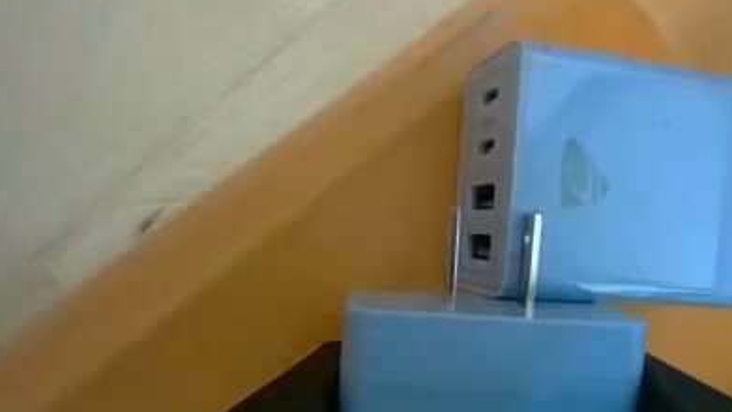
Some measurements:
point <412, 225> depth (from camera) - 0.126 metres
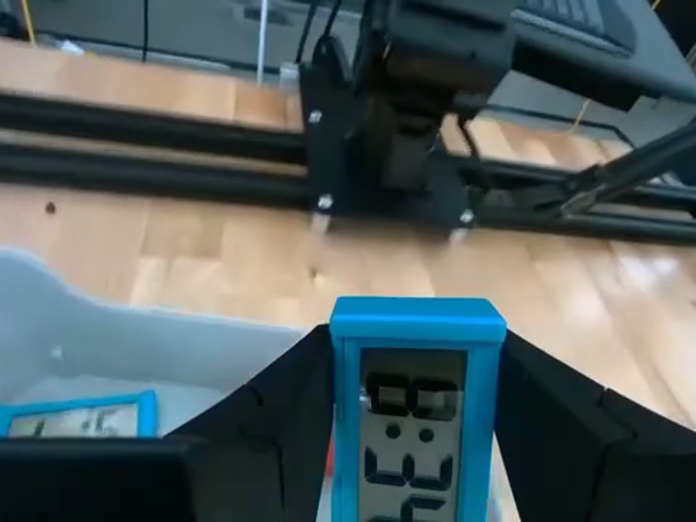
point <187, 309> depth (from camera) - 0.268 metres
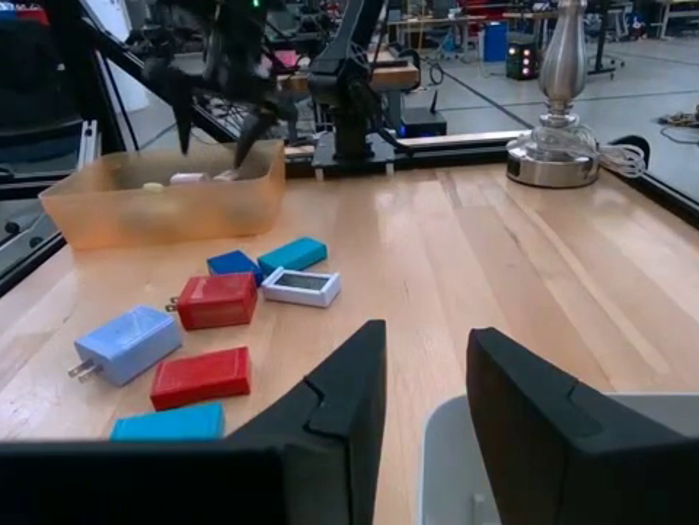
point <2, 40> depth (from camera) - 2.620 metres
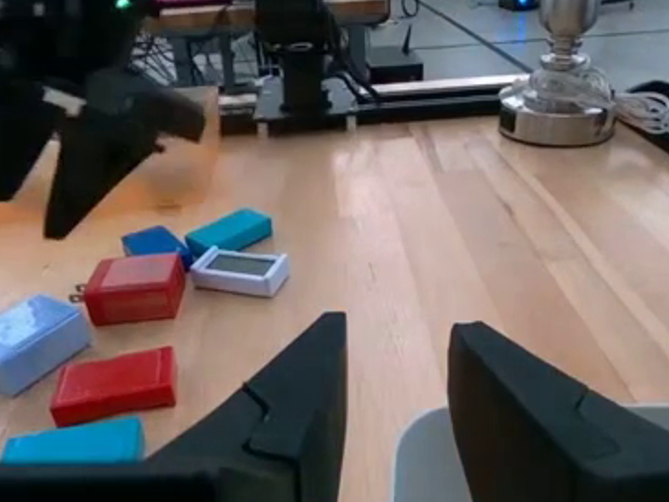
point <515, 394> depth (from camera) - 0.072 metres
